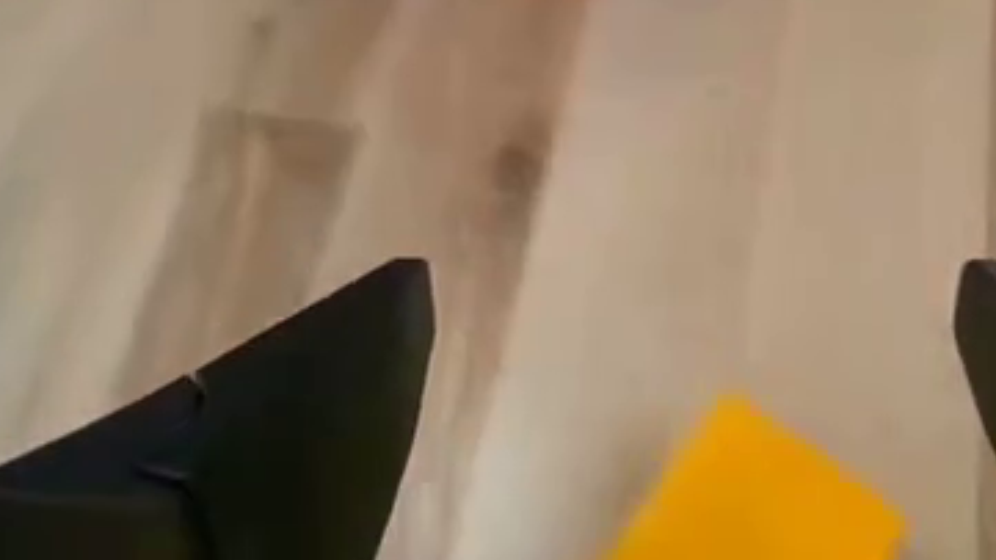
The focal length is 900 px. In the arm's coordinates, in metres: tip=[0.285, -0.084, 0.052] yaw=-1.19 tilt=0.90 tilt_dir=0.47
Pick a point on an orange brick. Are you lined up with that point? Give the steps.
Orange brick: pixel (743, 528)
Spot straight below the gripper: (720, 427)
Offset right in the picture ~ 0.003 m
Offset up in the picture ~ -0.022 m
Picture right, in the arm's axes = (cos(yaw), sin(yaw)) = (cos(-1.19), sin(-1.19)) = (0.372, -0.928)
Picture up, in the arm's axes = (-sin(yaw), cos(yaw)) = (0.928, 0.372)
Move = offset right * picture right + offset up * picture up = 0.003 * (0.372, -0.928) + (-0.022) * (0.928, 0.372) = (-0.019, -0.011) m
Goal = tip + move = (0.285, -0.084) + (-0.019, -0.011) = (0.266, -0.095) m
Length of the move = sqrt((-0.019)**2 + (-0.011)**2) = 0.022 m
Lined up (within 0.02 m)? 0.022 >= 0.02, so no
